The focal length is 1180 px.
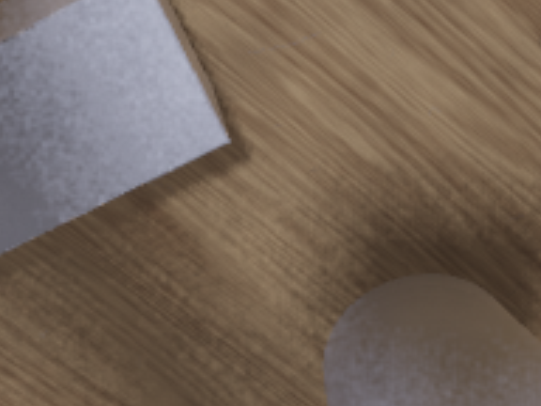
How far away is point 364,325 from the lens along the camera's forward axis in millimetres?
354

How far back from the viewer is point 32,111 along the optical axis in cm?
28.4

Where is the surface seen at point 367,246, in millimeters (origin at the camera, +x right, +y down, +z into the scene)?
(29, 13, 364)

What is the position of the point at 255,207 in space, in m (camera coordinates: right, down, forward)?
(-0.005, 0.001, 0.353)

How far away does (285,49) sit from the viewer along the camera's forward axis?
0.336 meters

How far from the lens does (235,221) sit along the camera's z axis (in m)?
0.354

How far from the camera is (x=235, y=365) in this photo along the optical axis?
1.227 ft

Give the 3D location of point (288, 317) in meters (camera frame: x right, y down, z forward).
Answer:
(0.005, 0.035, 0.370)

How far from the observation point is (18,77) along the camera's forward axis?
0.280 metres

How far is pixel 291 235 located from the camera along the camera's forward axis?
0.359 meters

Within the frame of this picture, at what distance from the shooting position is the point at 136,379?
1.217 ft

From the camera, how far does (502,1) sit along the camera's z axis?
0.340 meters
